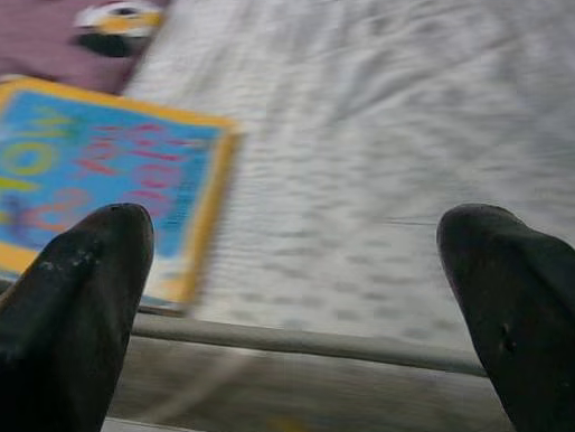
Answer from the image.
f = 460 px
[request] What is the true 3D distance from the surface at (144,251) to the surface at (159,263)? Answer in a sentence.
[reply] The distance separating the surface at (144,251) and the surface at (159,263) is roughly 6.7 in.
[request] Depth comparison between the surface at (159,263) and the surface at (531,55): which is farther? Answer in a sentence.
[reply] For the surface at (159,263) versus the surface at (531,55), the deeper object is the surface at (531,55).
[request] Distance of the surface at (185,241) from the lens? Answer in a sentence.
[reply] The surface at (185,241) appears at a camera distance of 10.9 in.
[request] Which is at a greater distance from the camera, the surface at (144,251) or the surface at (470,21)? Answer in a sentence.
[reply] Given the surface at (144,251) and the surface at (470,21), the farther one from the lens is the surface at (470,21).
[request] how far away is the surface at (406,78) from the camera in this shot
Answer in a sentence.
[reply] The distance between the lens and the surface at (406,78) is 16.2 in.
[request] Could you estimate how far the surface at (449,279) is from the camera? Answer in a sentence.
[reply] The estimated depth of the surface at (449,279) from the camera is 4.0 in.
